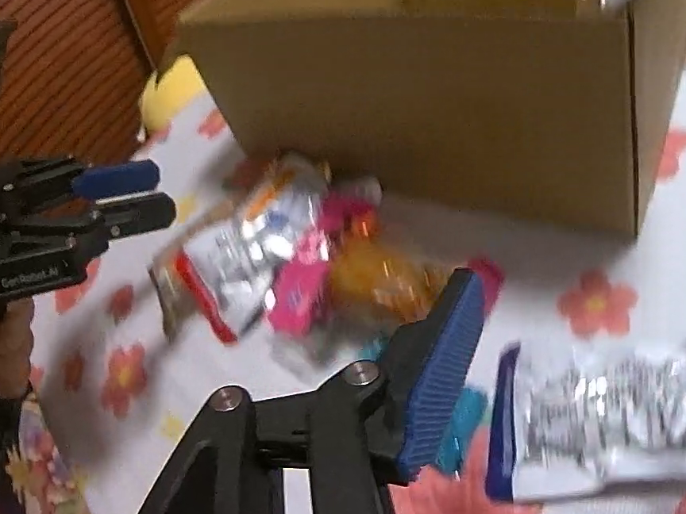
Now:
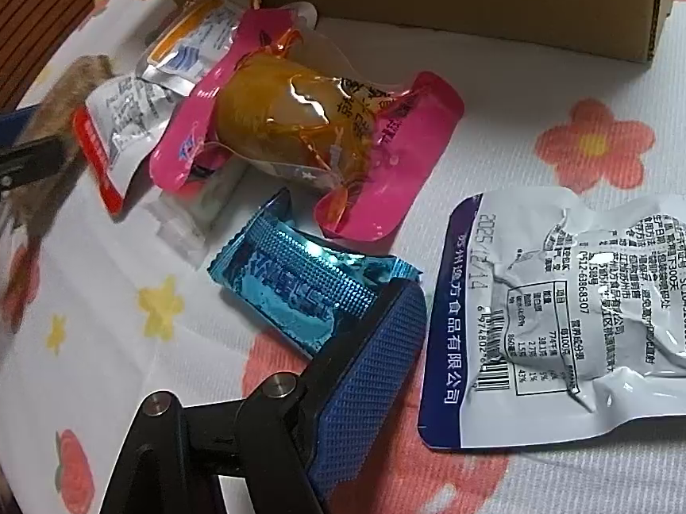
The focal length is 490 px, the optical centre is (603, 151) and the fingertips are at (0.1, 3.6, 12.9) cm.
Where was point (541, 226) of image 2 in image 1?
[560, 364]
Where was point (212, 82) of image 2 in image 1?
[308, 249]
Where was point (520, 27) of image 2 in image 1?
[540, 213]
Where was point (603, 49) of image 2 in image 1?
[601, 230]
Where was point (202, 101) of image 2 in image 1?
[305, 266]
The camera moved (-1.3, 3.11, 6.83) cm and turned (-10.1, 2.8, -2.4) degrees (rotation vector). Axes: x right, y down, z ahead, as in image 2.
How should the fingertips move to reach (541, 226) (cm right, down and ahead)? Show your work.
Same point in image 1: (560, 364)
Lens distortion: too large to triangulate
Depth ~ 11.7 cm
Right of the camera = (x - centre x) * depth / focal length = (541 - 603) * 11.7 / 490 = -1.5 cm
Down from the camera = (y - centre y) * depth / focal length = (226 - 151) * 11.7 / 490 = 1.8 cm
From the fingertips = (right, down, depth) - fingertips = (-1.5, 1.8, 11.7) - (0.1, 3.6, 12.9) = (-1.6, -1.8, -1.2) cm
Between the fingers? no
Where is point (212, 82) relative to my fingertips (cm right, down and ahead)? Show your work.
Same point in image 1: (308, 249)
Lens distortion: too large to triangulate
Depth ~ 14.3 cm
Right of the camera ~ -15.1 cm
Down from the camera ~ -2.7 cm
From the fingertips = (right, down, depth) - fingertips = (-15.1, -2.7, 14.3) - (0.1, 3.6, 12.9) = (-15.2, -6.3, 1.4) cm
Between the fingers? no
